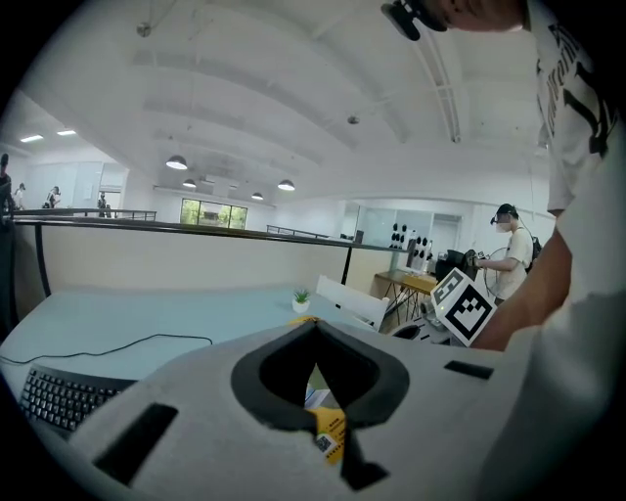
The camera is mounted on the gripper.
pixel (249, 257) vs pixel (274, 178) nearer camera = pixel (249, 257)
closer to camera (pixel (413, 174) vs pixel (394, 221)) = pixel (413, 174)
camera-to-pixel (427, 237) distance (cm) = 402
pixel (208, 231) vs pixel (262, 151) nearer camera = pixel (208, 231)
